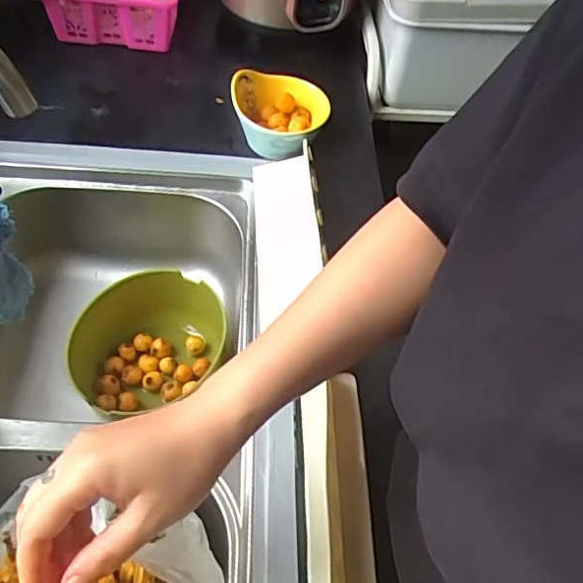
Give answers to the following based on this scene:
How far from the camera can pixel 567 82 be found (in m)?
0.24

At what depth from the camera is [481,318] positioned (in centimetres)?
27.9

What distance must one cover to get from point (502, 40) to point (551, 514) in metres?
0.76

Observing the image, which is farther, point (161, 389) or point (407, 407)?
point (161, 389)

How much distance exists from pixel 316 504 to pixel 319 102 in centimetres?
51.5

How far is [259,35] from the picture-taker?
0.87 m

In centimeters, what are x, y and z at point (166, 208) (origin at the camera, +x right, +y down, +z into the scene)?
(-16.9, -11.1, 73.4)

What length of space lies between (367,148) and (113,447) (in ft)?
2.01

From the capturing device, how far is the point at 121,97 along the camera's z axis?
2.517 feet

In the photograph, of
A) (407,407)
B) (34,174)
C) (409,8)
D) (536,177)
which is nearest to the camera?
(536,177)

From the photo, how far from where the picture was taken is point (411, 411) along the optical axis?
0.34 meters

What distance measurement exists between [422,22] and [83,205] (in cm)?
52.0

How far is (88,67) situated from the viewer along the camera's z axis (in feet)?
2.59

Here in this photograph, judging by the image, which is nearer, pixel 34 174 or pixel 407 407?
pixel 407 407

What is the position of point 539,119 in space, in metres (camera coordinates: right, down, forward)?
(0.113, -0.079, 0.261)

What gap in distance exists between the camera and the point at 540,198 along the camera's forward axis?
25.7 cm

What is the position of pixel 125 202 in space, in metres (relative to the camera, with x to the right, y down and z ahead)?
(-0.220, -0.118, 0.716)

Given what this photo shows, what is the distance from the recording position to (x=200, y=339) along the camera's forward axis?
2.392 ft

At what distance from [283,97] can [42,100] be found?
33.1 centimetres

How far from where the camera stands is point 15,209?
0.69 metres

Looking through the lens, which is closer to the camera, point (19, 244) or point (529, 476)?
point (529, 476)

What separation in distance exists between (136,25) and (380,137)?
0.42 metres

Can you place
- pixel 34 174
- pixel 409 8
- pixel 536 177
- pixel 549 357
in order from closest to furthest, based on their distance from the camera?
1. pixel 549 357
2. pixel 536 177
3. pixel 34 174
4. pixel 409 8
